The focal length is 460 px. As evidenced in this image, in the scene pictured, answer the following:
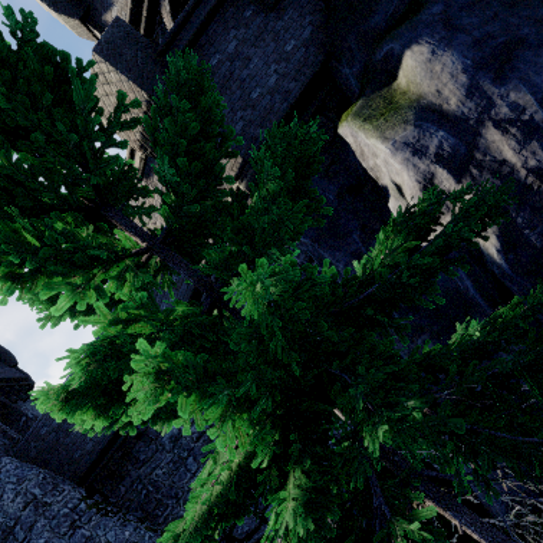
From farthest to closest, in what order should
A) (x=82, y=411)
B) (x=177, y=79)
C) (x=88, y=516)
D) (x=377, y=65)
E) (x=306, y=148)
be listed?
(x=88, y=516)
(x=377, y=65)
(x=177, y=79)
(x=306, y=148)
(x=82, y=411)

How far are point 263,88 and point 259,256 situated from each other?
6.30m

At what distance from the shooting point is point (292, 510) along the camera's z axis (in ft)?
9.16

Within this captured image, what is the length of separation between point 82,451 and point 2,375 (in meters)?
8.63

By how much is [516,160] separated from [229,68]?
18.9 feet

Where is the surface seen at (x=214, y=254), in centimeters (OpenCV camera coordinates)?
(-51, -13, 461)

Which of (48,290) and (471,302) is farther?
(471,302)

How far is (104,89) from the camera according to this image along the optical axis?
376 inches

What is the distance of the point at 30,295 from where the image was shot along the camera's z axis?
18.8 ft

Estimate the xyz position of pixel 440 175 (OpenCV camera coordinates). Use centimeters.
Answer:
(264, -144, 709)

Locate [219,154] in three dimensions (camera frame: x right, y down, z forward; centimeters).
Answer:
(-48, -113, 495)

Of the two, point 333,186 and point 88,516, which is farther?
point 88,516

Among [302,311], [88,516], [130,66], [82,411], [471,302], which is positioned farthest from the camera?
[88,516]

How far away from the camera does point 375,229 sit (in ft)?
30.1

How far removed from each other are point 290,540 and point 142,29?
14.2 meters

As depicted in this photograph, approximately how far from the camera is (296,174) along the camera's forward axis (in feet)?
13.7

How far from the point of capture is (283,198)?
3.90 m

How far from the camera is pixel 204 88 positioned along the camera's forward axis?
5.08 meters

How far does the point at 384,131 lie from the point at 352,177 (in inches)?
71.4

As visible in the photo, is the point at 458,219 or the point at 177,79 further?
the point at 177,79

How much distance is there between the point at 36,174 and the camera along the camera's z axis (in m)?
4.84

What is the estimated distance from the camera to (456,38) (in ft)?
23.9

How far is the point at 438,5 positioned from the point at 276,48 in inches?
125
